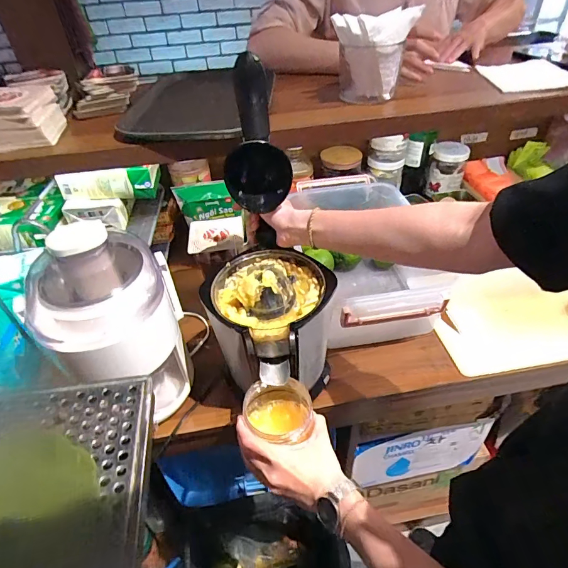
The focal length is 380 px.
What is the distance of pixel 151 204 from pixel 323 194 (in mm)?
389

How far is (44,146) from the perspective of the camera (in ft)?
2.021

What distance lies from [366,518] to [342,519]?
2.9 centimetres

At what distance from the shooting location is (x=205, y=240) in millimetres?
696

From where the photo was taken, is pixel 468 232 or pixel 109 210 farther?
pixel 109 210

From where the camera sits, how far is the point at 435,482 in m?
1.006

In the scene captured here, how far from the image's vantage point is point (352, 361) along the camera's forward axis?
0.665 meters

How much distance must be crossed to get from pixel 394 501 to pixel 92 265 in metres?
0.990

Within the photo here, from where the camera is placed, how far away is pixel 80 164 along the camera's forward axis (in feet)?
1.991

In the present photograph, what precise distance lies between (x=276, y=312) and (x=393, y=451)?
562mm

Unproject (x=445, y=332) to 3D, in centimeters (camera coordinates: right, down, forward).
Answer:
(28.7, 8.6, 67.6)

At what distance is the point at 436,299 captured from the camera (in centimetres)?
59.4

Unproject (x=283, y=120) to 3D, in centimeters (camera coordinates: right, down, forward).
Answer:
(-0.1, -27.2, 63.3)

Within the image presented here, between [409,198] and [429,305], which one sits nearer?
[429,305]

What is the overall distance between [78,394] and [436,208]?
407 millimetres

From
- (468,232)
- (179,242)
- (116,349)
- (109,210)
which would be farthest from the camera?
(179,242)

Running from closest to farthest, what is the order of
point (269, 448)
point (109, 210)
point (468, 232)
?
point (468, 232) → point (269, 448) → point (109, 210)

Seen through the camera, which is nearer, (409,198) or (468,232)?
(468,232)

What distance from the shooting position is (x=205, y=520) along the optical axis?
83.5cm

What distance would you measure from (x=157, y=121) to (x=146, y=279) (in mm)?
323

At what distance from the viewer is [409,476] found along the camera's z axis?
961 millimetres

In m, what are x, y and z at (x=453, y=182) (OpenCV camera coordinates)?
(0.427, -0.256, 0.961)

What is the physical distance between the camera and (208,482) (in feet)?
2.793
